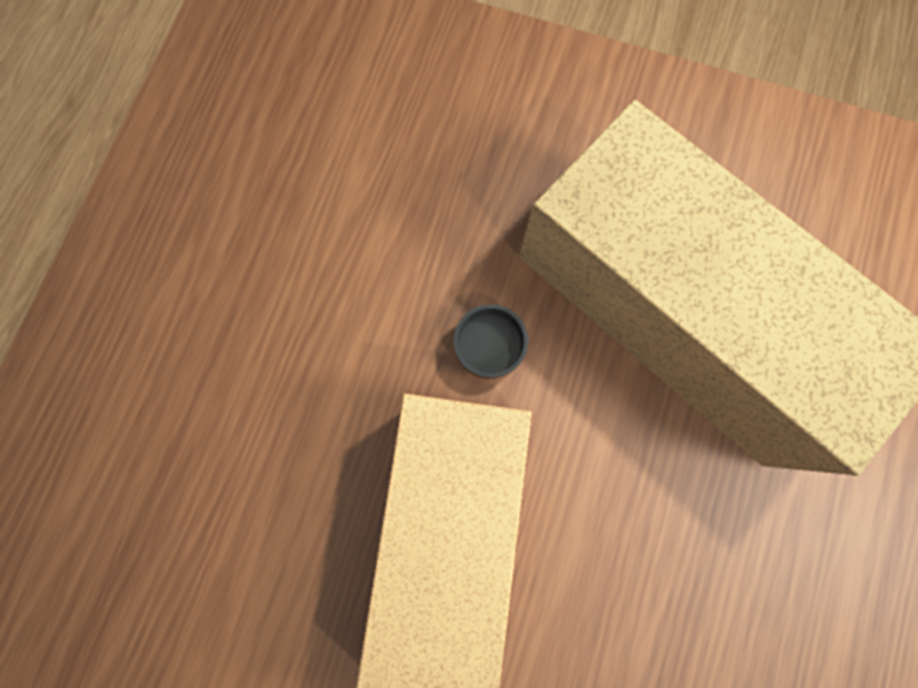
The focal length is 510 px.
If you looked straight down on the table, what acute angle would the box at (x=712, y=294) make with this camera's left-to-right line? 43 deg
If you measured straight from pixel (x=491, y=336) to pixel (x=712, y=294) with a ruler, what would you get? 13.0cm
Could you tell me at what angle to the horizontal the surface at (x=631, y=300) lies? 90 deg
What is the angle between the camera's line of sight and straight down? 10 deg
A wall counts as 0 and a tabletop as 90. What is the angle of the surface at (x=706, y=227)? 90 deg
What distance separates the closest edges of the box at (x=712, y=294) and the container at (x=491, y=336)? 3.5cm
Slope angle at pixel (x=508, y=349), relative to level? 0 deg
